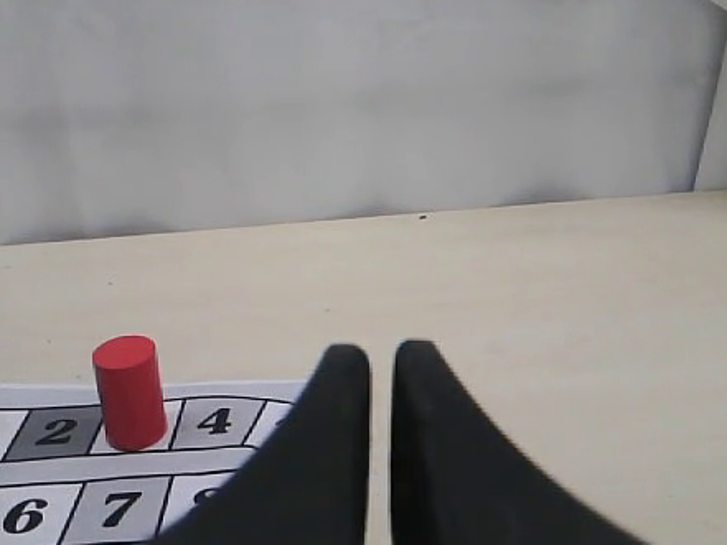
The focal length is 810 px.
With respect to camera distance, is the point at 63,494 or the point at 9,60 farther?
the point at 9,60

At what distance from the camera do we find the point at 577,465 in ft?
1.472

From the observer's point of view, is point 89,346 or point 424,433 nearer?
point 424,433

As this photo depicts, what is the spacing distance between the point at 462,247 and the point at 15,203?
1.276 ft

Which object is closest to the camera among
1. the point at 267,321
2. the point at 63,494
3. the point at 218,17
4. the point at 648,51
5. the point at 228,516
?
the point at 228,516

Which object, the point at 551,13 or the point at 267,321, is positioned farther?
the point at 551,13

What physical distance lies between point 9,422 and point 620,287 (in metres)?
0.437

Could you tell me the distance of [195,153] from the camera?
0.703 m

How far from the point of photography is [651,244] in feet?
2.291

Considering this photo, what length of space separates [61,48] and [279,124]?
18.5 centimetres

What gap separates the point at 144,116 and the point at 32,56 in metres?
0.097

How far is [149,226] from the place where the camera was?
73.3cm

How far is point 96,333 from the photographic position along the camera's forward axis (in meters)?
0.580

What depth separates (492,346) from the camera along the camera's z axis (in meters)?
0.555

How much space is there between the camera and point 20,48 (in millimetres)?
637

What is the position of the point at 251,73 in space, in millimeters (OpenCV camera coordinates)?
(-95, -168, 674)

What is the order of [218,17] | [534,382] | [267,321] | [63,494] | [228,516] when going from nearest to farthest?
[228,516] → [63,494] → [534,382] → [267,321] → [218,17]

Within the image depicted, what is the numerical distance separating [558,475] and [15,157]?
507mm

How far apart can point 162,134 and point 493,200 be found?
312 millimetres

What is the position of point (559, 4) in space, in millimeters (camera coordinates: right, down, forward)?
(169, -231, 689)

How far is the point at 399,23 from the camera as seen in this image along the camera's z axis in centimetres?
67.3

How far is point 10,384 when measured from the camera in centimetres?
52.7

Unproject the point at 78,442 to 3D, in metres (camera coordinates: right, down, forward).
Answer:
(-0.163, 0.096, 0.474)
